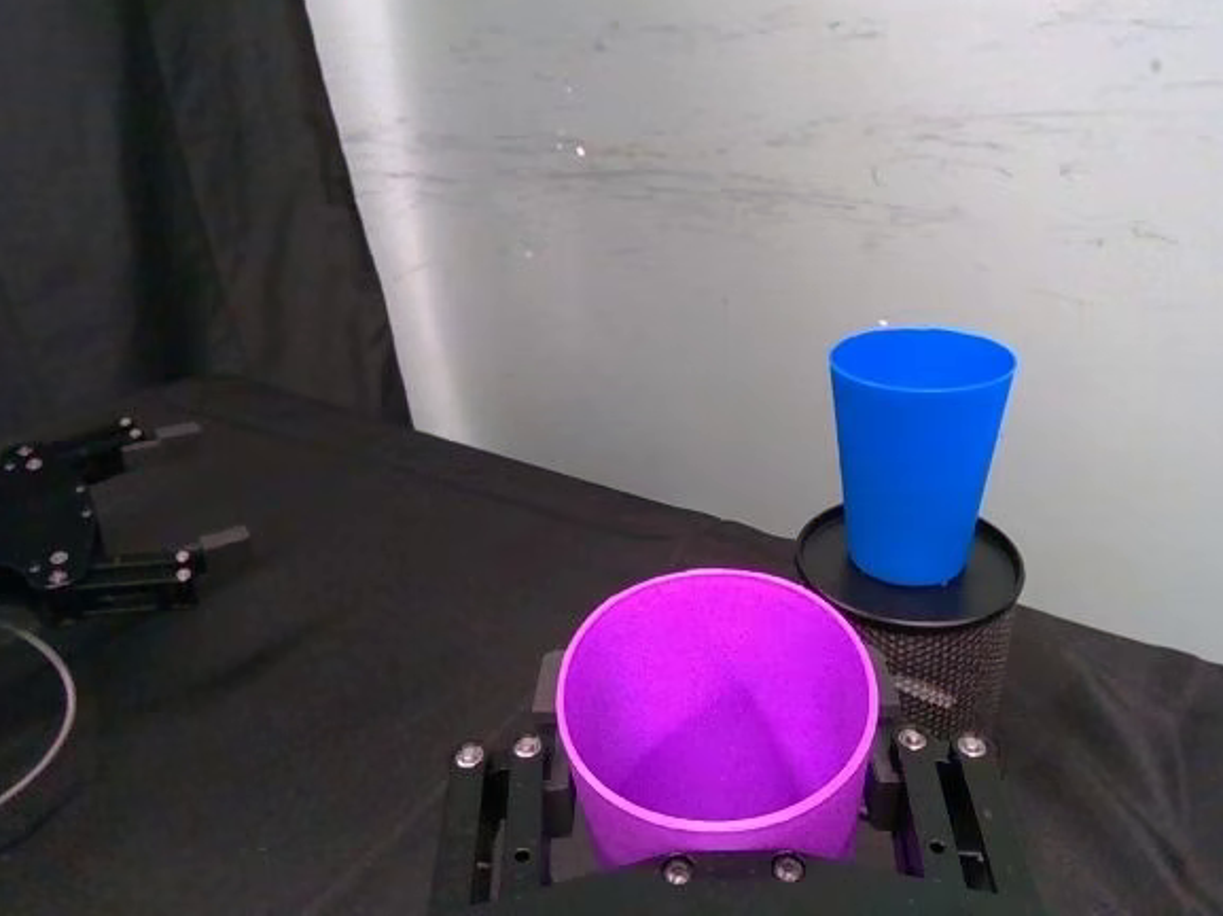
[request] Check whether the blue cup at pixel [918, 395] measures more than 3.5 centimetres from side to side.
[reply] yes
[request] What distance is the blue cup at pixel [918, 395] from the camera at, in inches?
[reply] 10.4 inches
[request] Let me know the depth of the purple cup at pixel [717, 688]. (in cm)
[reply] 16.6 centimetres
